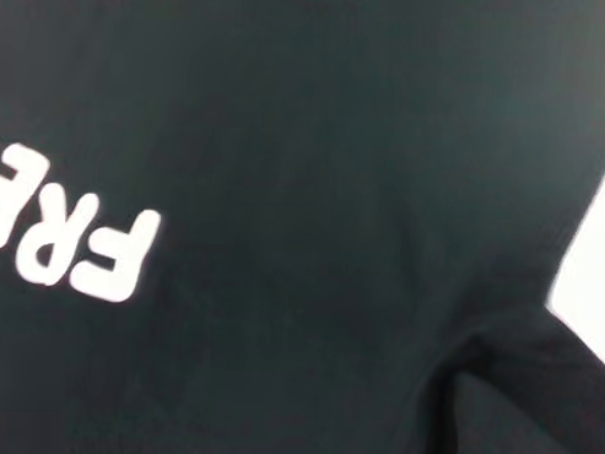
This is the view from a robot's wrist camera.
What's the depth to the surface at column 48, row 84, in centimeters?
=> 40.0
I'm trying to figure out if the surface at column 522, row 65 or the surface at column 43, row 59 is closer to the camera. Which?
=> surface at column 522, row 65
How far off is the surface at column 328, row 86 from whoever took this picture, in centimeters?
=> 34.9
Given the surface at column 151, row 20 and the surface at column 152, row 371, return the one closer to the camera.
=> surface at column 152, row 371
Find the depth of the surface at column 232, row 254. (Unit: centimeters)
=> 33.5
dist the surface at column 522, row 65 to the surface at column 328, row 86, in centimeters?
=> 8.7
